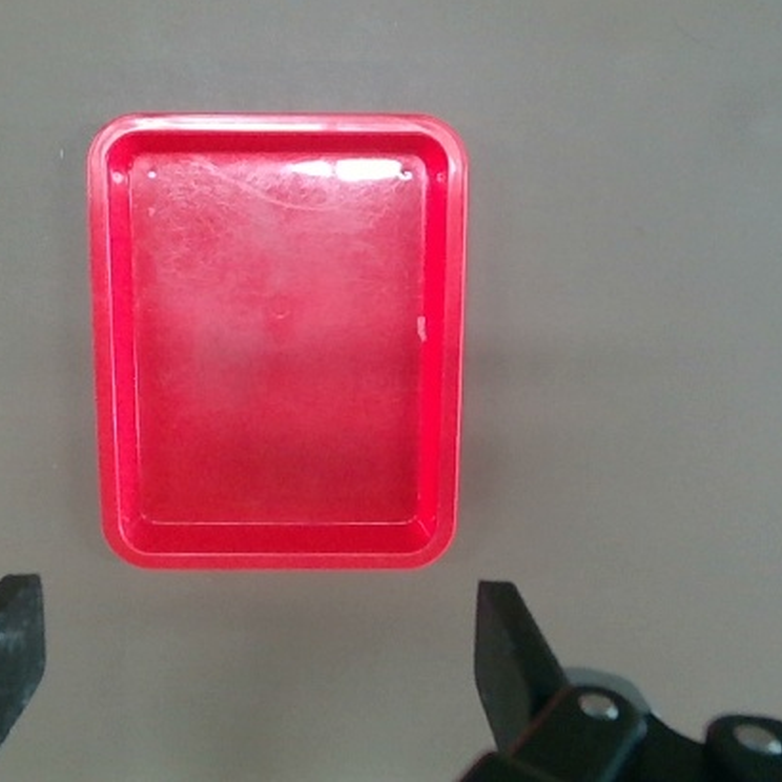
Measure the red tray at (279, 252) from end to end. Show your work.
Actual span ≈ 33.1 cm
Opposite edges: (276, 117), (276, 567)
Span in the image = 567 - 117 = 450 px
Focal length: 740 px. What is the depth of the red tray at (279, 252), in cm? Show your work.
Distance from the camera = focal length · actual span / span in the image = 740 · 33.1 / 450 = 54.4 cm
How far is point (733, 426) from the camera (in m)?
0.570
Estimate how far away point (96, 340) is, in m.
0.532
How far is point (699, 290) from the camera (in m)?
0.554
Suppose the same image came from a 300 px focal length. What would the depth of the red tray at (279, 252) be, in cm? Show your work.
Distance from the camera = focal length · actual span / span in the image = 300 · 33.1 / 450 = 22.1 cm
